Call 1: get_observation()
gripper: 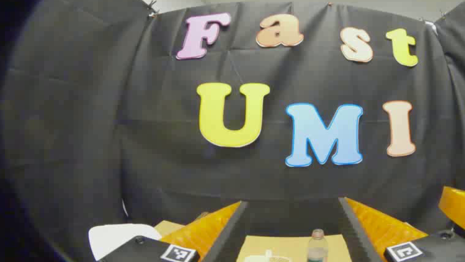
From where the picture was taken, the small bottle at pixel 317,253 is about 42.1 centimetres away.
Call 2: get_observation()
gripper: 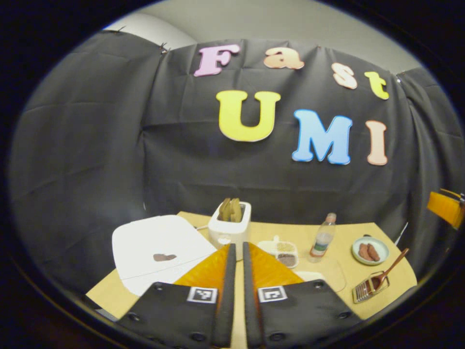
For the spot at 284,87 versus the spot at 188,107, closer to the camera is the spot at 284,87.
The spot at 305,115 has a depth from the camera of 72.8 centimetres.
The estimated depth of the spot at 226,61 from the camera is 73.7 centimetres.
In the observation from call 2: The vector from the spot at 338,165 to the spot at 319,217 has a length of 38.2 centimetres.
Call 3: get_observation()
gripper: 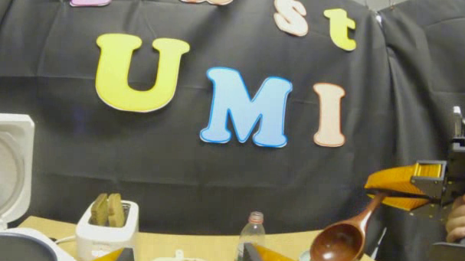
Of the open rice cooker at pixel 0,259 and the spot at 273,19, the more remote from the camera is the spot at 273,19.
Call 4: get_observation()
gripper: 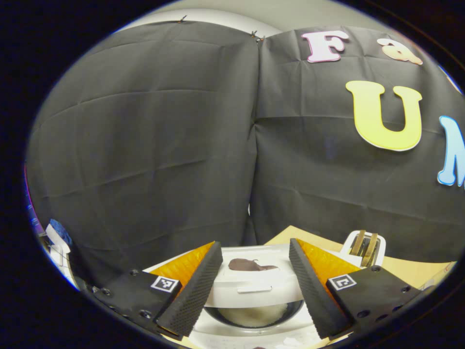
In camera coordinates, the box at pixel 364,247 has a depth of 25.3 centimetres.
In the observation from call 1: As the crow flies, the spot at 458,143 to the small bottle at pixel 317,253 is 76.3 centimetres.
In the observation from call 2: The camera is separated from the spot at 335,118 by 67.9 centimetres.
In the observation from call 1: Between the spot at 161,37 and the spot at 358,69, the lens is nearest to the spot at 358,69.
